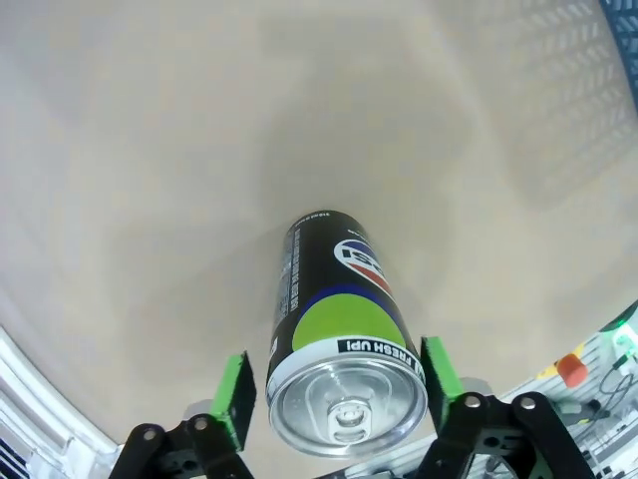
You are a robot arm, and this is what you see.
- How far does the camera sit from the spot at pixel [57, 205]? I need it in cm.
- Around 20.7 cm
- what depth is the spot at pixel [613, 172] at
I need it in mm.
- Around 221 mm
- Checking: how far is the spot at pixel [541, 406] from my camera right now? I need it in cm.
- Around 9.2 cm
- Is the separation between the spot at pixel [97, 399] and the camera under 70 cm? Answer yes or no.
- Yes
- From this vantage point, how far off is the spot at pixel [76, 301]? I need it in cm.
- Around 24.1 cm
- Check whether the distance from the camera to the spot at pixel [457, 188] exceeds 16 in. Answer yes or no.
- No
